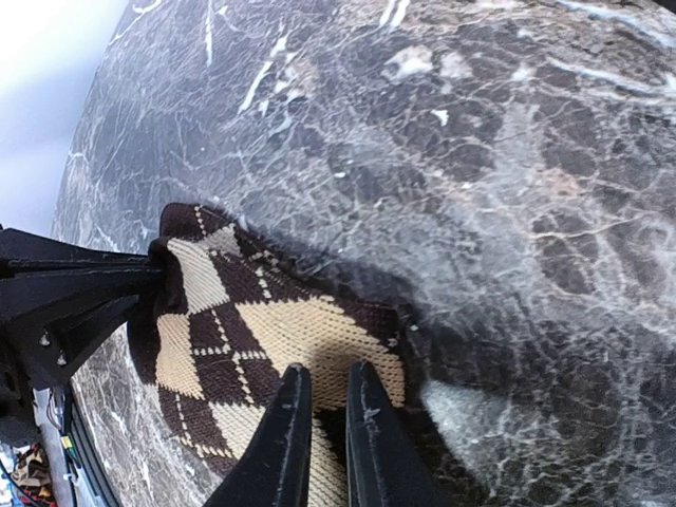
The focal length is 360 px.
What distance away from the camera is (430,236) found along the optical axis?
0.09m

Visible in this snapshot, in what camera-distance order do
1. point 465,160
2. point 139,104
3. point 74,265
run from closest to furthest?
point 465,160 → point 74,265 → point 139,104

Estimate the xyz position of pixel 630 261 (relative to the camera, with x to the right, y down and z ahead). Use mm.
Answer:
(64, 1, 59)

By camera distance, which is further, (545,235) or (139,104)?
(139,104)

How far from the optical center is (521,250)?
0.244 feet

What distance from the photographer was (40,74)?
353 millimetres

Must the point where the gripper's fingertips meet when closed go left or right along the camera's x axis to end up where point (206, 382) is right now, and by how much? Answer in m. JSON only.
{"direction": "left", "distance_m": 0.042}

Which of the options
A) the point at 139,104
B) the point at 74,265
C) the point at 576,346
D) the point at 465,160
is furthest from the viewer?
the point at 139,104

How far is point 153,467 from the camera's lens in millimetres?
173

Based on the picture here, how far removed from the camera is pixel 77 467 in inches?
11.52

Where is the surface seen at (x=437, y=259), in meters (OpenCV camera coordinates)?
(0.027, 0.001, 0.087)

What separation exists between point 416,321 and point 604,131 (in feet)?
0.22

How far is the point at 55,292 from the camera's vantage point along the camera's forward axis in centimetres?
11.0

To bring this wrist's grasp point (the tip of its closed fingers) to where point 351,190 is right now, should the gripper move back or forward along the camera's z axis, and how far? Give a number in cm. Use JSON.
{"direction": "forward", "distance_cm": 2.5}

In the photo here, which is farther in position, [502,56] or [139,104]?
[139,104]

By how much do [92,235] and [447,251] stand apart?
0.30 m

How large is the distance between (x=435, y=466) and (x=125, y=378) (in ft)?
0.66

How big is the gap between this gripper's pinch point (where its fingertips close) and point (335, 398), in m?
0.009

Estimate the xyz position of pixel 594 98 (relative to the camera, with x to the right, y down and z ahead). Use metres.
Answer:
(0.063, -0.037, 0.064)

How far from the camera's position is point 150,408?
6.87 inches

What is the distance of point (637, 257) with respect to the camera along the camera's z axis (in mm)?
57

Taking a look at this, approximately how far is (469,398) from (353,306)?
3.7 centimetres

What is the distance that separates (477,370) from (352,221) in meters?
0.05

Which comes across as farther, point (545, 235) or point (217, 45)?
point (217, 45)

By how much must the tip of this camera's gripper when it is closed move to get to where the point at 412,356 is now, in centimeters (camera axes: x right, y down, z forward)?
(2.1, -0.4, 0.8)

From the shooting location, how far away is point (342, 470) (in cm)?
8.2

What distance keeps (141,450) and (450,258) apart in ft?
0.70
